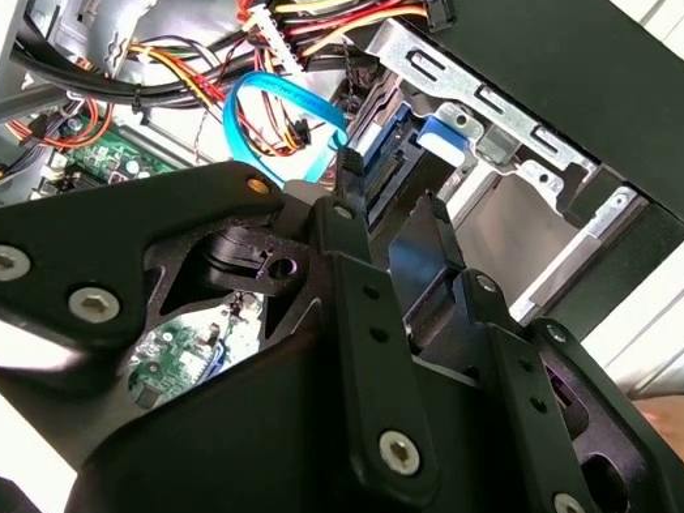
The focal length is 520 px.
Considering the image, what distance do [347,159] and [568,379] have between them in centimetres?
8.1

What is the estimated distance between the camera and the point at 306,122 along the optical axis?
30.7 cm

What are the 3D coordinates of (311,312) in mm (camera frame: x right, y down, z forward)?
(-6, 11, 99)

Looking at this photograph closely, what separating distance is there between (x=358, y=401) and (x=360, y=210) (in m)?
0.06

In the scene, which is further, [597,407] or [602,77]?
[602,77]

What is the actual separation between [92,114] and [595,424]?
0.984 feet

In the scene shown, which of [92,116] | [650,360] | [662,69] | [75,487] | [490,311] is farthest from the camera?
[650,360]

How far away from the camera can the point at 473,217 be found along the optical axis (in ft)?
1.07

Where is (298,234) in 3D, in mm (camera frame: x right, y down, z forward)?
(-9, -5, 113)

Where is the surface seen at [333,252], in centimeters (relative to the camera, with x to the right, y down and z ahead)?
(-0.2, -0.1, 10.1)

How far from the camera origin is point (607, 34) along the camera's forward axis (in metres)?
0.14

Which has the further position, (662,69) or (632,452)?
(662,69)

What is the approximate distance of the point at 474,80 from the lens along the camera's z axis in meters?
0.15

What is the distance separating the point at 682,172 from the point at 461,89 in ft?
0.24

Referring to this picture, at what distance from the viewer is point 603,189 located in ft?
0.53

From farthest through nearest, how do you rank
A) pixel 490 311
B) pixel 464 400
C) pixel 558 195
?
1. pixel 558 195
2. pixel 490 311
3. pixel 464 400

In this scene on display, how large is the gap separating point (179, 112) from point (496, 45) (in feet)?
0.77

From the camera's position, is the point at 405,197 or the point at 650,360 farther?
the point at 650,360

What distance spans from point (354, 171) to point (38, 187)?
10.90 inches

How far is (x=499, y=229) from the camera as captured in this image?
280 millimetres

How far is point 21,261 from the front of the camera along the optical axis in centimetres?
6.9

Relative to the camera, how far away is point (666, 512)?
3.26 inches

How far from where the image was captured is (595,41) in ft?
0.46
